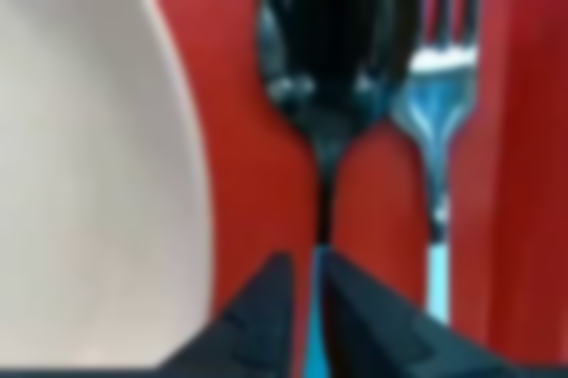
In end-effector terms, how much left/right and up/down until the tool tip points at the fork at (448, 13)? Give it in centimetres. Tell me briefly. 3.9 cm right and 5.6 cm up, roughly.
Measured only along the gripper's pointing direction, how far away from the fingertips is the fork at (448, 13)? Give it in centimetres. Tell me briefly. That'd be 3.9 cm.
